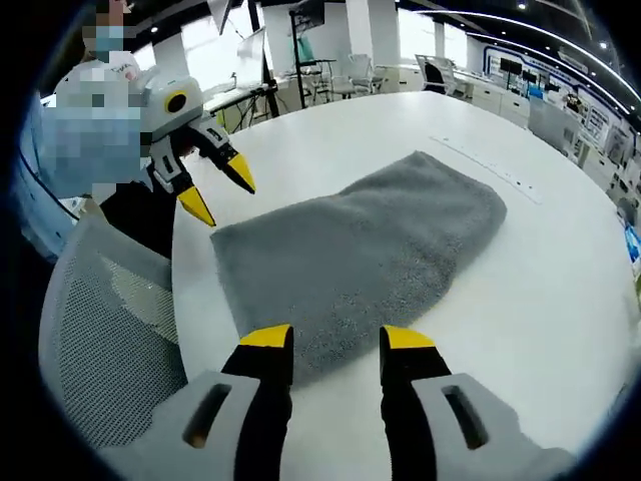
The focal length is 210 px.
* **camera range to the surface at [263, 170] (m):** 0.377
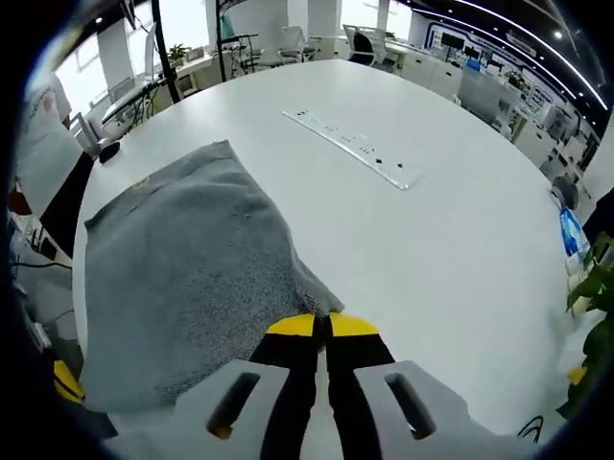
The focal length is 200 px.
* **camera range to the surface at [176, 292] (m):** 0.157
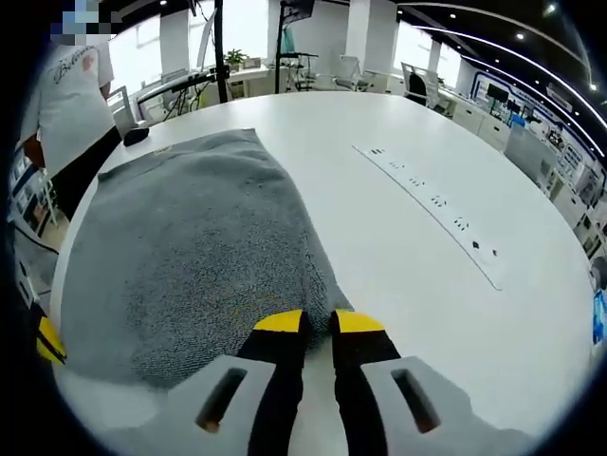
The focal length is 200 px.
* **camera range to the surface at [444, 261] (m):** 0.156
